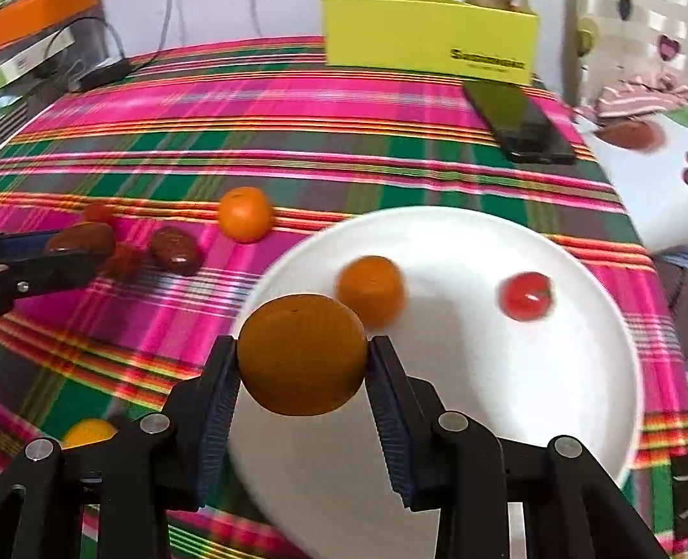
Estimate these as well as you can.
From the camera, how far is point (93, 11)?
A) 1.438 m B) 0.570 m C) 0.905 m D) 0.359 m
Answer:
B
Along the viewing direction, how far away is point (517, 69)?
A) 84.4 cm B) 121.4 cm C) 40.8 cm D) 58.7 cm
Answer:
C
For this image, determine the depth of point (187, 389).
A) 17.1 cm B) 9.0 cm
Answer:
B
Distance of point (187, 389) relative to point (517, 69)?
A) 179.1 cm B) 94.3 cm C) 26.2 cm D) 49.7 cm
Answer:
D
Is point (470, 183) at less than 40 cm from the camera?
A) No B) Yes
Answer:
B
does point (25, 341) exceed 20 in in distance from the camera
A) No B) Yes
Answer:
A
